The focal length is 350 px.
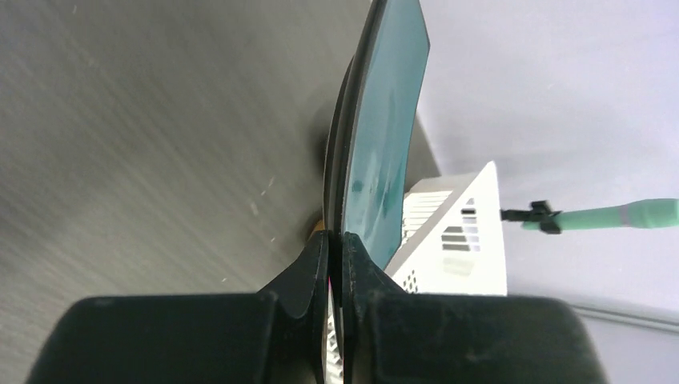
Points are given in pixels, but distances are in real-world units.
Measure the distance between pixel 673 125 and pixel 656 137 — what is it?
27 millimetres

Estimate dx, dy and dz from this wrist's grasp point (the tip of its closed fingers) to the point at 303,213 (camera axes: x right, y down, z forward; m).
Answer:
(-0.043, 0.008, 0.302)

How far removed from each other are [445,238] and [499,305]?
704 mm

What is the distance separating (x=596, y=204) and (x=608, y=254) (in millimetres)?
165

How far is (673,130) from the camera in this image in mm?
548

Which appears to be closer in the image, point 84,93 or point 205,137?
point 84,93

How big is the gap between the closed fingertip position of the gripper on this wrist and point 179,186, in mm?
228

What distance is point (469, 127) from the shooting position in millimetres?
697

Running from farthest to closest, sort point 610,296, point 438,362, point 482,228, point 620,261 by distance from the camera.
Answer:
point 610,296, point 620,261, point 482,228, point 438,362

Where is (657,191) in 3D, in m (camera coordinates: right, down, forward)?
(0.585, -0.003, 0.629)

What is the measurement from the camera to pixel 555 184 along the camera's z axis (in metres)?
0.710

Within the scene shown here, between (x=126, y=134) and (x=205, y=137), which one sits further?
(x=205, y=137)

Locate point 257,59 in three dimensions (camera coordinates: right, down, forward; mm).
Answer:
(-94, -153, 396)

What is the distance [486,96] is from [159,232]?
22.91 inches

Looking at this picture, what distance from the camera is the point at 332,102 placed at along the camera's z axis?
504 millimetres

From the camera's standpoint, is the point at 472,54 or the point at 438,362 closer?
the point at 438,362

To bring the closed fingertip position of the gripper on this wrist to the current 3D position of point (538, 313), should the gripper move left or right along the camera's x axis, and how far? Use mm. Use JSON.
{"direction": "right", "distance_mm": 22}

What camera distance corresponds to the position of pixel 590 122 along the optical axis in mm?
591

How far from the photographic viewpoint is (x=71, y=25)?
0.258m

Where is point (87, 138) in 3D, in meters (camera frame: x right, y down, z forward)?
(-0.195, -0.043, 0.265)

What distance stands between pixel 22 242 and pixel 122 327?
28.3 centimetres

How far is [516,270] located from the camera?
0.967 m

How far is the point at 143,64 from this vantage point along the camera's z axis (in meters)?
0.298

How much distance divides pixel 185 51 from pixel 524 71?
20.60 inches

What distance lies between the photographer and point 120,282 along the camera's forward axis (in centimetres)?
28.1

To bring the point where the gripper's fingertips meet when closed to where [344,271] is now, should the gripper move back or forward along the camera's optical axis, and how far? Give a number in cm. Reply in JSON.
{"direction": "back", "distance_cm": 5.4}

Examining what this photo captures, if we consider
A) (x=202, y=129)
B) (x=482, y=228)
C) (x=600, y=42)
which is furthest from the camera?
(x=482, y=228)
